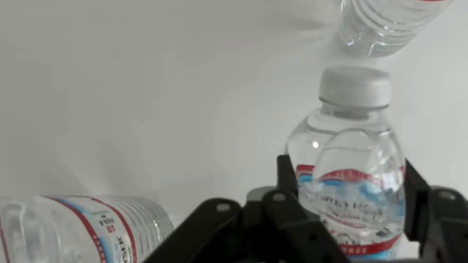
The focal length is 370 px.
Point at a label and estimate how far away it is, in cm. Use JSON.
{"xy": [356, 202], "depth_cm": 14.4}
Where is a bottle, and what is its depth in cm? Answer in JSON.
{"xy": [48, 250], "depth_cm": 12.9}
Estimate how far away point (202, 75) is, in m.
0.296
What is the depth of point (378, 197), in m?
0.145
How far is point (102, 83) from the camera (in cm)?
28.9
